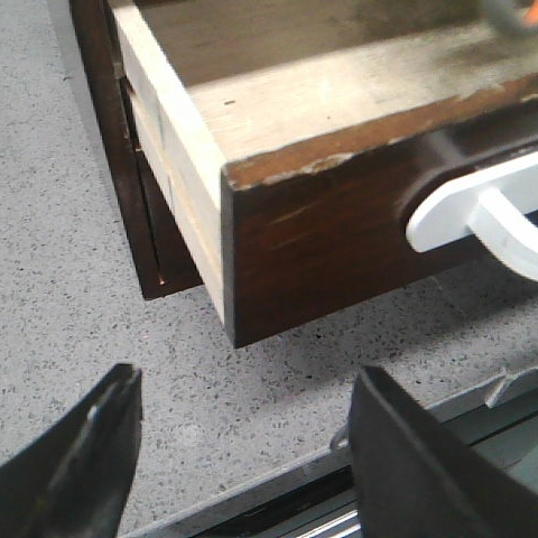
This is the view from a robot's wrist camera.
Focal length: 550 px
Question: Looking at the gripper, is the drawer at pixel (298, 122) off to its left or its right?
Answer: right

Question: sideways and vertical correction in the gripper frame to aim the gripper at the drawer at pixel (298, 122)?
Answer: right 2.8 cm, up 3.4 cm

